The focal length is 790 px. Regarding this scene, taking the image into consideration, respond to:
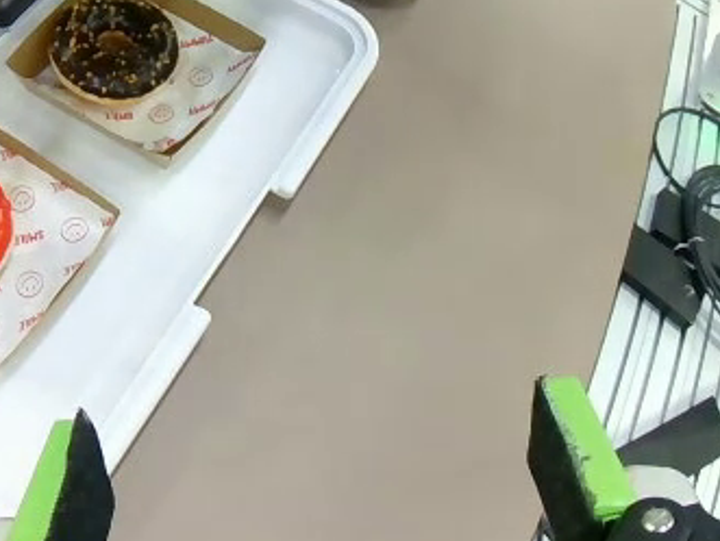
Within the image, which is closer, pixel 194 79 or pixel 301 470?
pixel 301 470

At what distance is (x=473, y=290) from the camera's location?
55.2 centimetres

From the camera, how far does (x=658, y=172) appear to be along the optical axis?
85.3cm

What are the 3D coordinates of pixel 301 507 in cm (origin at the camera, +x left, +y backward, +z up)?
(3.2, -45.9, -14.3)

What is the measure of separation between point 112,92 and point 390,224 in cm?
21.4

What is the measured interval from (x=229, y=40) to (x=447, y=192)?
19.8 centimetres

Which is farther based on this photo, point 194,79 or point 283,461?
point 194,79

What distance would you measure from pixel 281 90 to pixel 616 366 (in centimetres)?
41.5

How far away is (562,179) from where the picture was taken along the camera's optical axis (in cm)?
61.6

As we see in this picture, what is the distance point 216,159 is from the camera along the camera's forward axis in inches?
20.87

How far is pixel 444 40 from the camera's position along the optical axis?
643mm

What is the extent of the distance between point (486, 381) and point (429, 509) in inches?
3.80

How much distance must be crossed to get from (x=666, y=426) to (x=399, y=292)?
1.134 ft

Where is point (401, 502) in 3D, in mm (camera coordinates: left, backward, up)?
(-28, -478, -145)

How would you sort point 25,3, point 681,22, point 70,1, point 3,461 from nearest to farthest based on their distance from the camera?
1. point 25,3
2. point 3,461
3. point 70,1
4. point 681,22

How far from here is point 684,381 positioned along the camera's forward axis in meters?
0.75

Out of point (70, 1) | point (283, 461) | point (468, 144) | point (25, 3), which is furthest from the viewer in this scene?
point (468, 144)

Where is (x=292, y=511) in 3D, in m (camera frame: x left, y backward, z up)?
(0.037, -0.457, -0.145)

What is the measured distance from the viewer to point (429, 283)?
54.4 centimetres

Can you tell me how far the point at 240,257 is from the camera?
1.682 feet

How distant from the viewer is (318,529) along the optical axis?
18.01 inches

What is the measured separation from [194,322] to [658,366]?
1.614 feet

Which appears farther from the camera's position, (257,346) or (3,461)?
(257,346)
